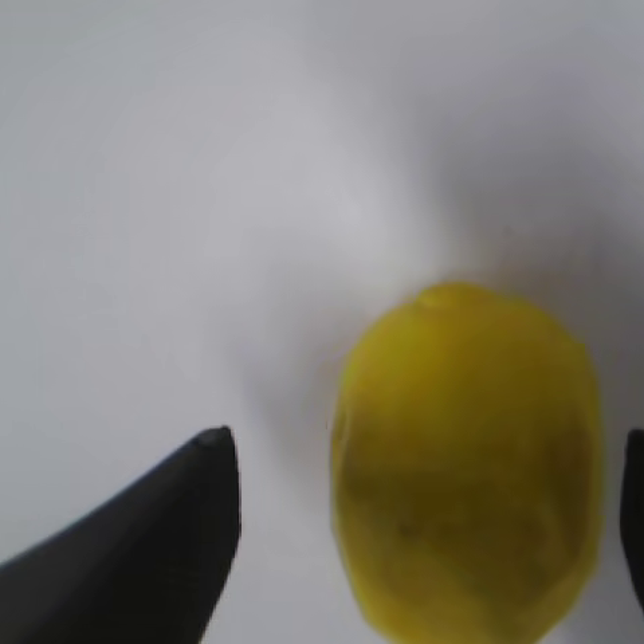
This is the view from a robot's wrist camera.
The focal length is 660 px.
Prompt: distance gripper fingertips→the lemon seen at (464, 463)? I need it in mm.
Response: 15

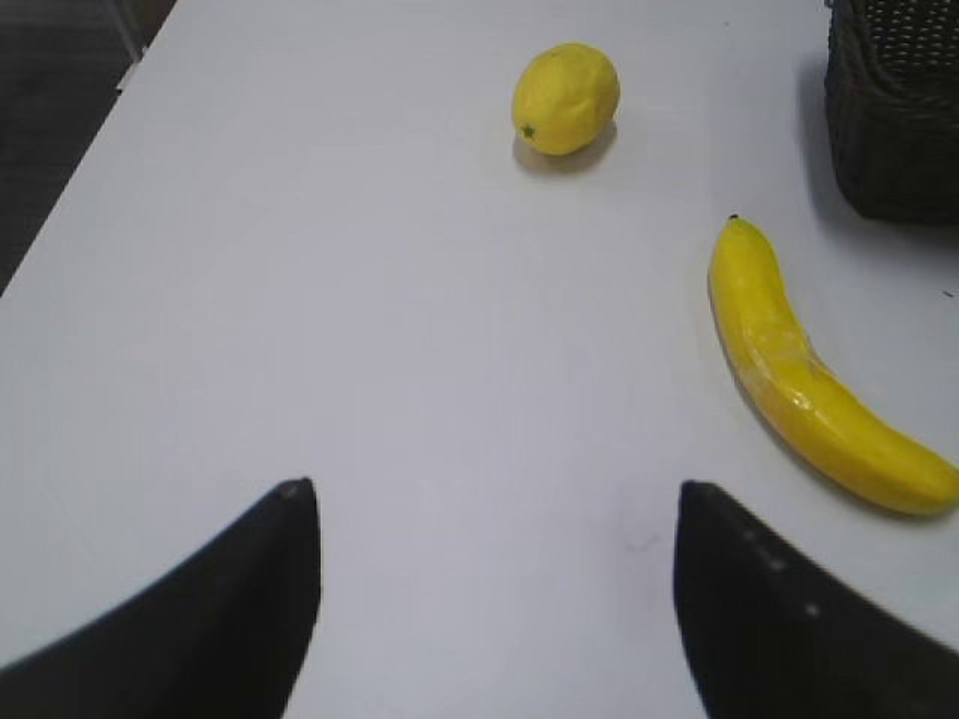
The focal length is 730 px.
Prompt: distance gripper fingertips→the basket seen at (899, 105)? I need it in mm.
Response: 389

